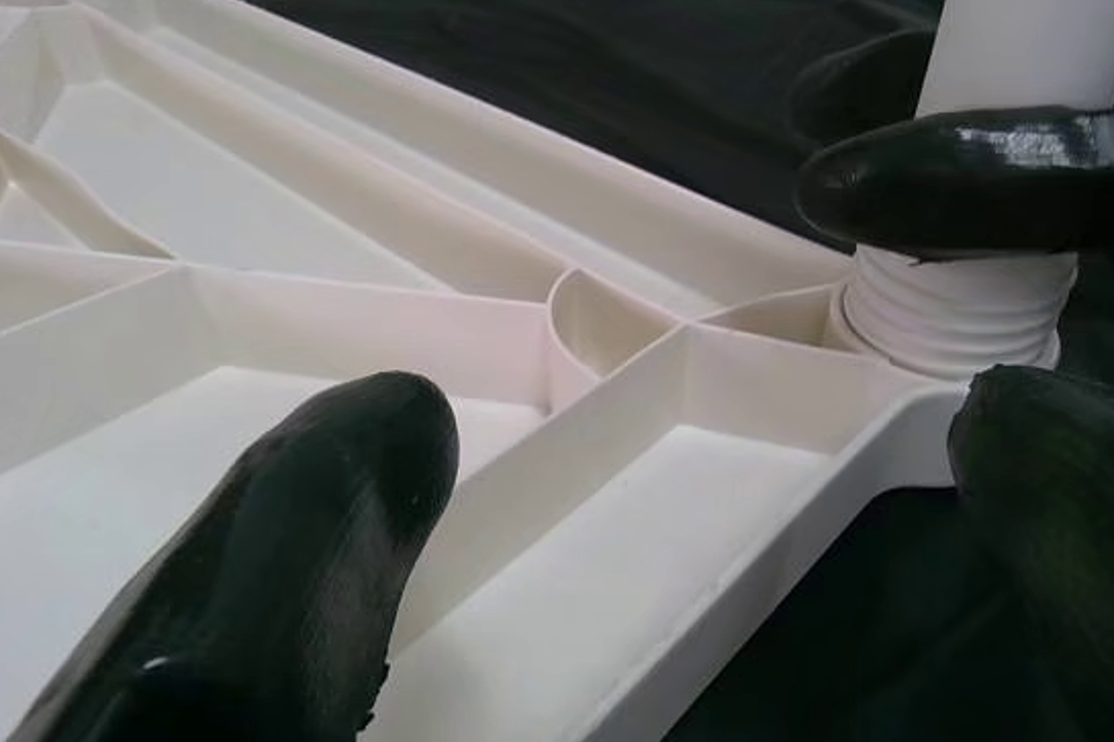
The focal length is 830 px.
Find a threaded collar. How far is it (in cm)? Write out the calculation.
Location: (943, 315)
Opposite edges: (843, 311), (1055, 319)
Size in the image = sqrt((1055 - 843)^2 + (319 - 311)^2) = 212 px
Actual size: about 3.8 cm
Distance = focal length * actual size / size in the image = 830 * 3.8 / 212 = 14.9 cm
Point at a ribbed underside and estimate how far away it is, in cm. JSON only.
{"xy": [219, 283], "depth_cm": 17.6}
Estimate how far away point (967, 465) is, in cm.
9.5
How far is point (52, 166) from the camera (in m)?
0.224
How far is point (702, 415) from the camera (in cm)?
17.2
